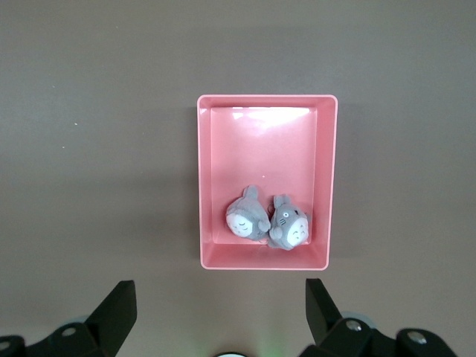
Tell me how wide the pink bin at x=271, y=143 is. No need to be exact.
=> Around 0.24m.
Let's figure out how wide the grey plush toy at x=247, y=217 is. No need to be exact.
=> Around 0.08m.
